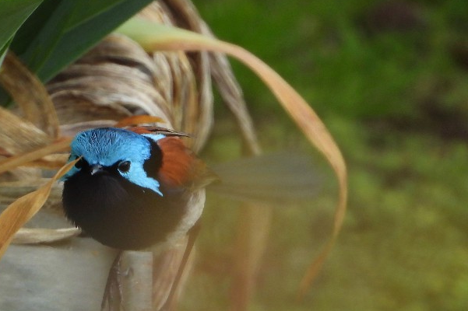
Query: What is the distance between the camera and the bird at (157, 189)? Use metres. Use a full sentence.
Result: Looking through the camera, the bird at (157, 189) is about 0.453 m away.
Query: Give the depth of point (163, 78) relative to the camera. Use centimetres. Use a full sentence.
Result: Point (163, 78) lies at roughly 51.0 cm from the camera.
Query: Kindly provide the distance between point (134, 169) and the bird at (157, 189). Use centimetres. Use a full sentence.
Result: As the crow flies, point (134, 169) to the bird at (157, 189) is 1.5 cm.
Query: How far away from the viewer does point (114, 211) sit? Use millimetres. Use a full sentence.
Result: The depth of point (114, 211) is 440 mm.
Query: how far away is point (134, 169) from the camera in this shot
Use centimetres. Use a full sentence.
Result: Point (134, 169) is at a depth of 44.3 cm.
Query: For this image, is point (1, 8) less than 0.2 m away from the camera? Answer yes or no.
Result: no
